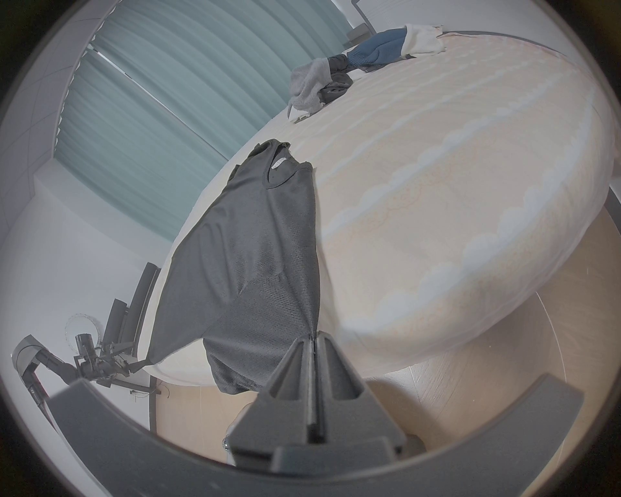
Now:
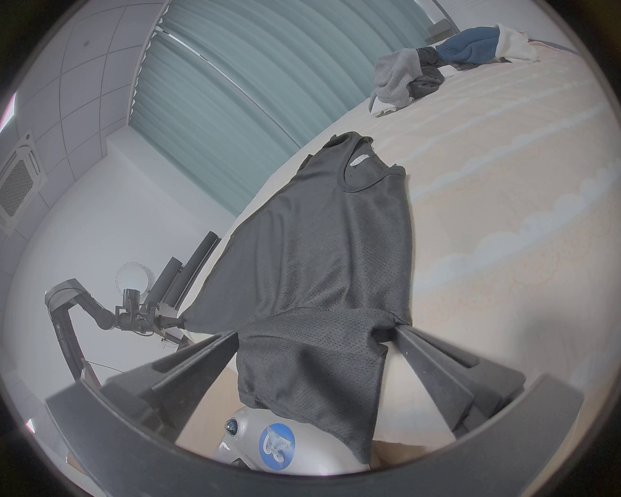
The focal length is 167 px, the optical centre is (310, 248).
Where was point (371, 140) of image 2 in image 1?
[288, 145]
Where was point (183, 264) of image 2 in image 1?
[128, 304]
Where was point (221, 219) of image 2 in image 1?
[157, 247]
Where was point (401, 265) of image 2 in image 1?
[311, 225]
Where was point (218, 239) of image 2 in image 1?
[158, 268]
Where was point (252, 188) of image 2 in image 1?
[184, 208]
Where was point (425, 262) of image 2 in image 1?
[327, 219]
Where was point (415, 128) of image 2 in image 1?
[322, 130]
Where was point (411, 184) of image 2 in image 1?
[317, 174]
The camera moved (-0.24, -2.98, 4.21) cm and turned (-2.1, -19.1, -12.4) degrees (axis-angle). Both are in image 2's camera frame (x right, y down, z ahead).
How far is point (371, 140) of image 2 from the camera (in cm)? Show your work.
In image 1: (288, 145)
Lens distortion: too large to triangulate
Depth ≈ 26.6 cm
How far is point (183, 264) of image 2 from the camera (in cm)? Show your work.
In image 1: (128, 304)
Lens distortion: too large to triangulate
Depth ≈ 195.5 cm
